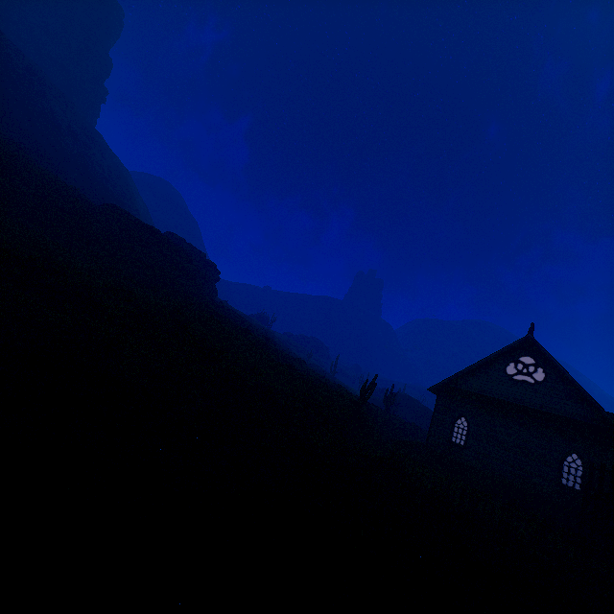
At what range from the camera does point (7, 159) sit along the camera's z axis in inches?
963

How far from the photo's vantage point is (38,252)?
55.3 ft

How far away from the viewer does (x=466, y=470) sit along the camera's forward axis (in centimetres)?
2050

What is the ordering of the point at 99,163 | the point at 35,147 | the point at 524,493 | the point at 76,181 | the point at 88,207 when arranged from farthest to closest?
the point at 99,163 → the point at 76,181 → the point at 35,147 → the point at 88,207 → the point at 524,493

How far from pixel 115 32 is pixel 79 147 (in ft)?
100.0

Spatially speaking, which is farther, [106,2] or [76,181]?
[106,2]

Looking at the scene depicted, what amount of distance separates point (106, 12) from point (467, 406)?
8509cm

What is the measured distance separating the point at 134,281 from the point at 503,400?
28.7 m

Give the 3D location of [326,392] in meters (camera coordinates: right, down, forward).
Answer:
(1.37, 5.97, 21.34)

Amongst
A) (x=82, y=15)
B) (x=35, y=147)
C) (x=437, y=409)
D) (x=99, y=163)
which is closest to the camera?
(x=437, y=409)

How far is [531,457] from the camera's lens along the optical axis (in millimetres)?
18672

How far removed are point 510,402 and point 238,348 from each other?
18542 millimetres

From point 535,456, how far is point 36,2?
87.6m

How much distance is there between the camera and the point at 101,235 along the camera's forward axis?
27.3 m

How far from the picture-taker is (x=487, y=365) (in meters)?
22.0

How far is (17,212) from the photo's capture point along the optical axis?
21.2 meters

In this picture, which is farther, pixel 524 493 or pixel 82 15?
pixel 82 15

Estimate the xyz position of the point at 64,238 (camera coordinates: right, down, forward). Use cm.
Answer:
(-1815, -514, 2300)

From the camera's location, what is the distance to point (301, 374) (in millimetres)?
26203

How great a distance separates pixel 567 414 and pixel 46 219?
1478 inches

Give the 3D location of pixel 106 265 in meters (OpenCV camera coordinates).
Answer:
(-15.01, -3.13, 23.03)

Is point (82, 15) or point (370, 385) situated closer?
point (370, 385)

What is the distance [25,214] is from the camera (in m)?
21.7
